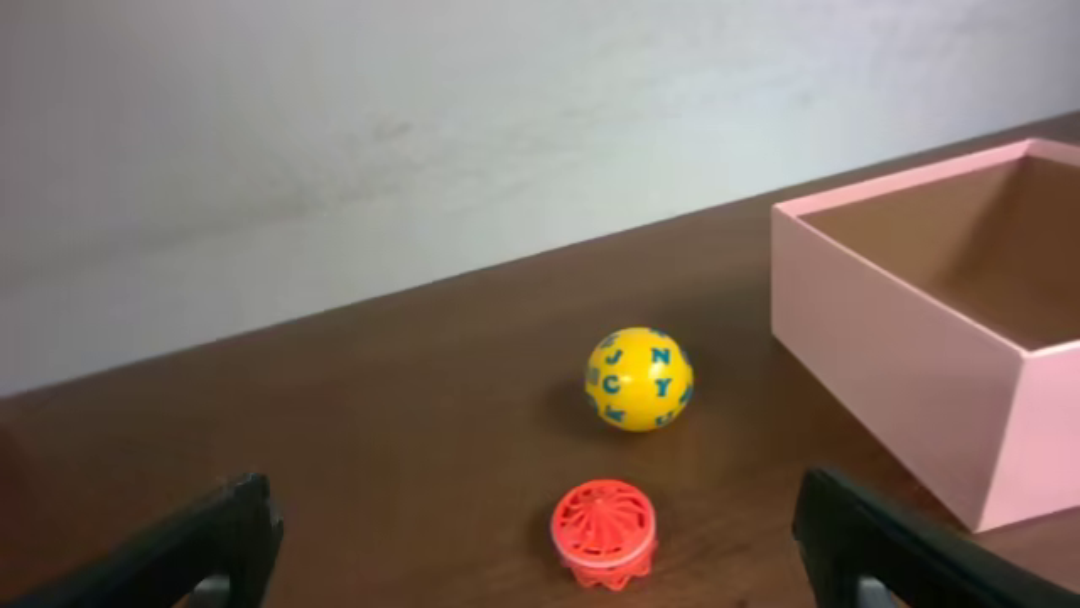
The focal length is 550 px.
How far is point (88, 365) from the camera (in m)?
0.616
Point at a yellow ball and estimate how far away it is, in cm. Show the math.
Position in the image: (638, 374)
Endpoints: (601, 342), (675, 416)
Apparent size = sqrt((675 - 601)^2 + (416 - 342)^2) = 105 px
True size: about 6.2 cm
Distance = focal length * true size / apparent size = 550 * 6.2 / 105 = 32.5 cm
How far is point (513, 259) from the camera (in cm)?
64.3
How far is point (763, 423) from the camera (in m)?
0.340
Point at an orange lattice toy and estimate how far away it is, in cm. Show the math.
Position in the image: (604, 515)
Endpoints: (561, 557), (653, 511)
Apparent size = sqrt((653 - 561)^2 + (557 - 511)^2) = 103 px
True size: about 5.1 cm
Distance = focal length * true size / apparent size = 550 * 5.1 / 103 = 27.2 cm
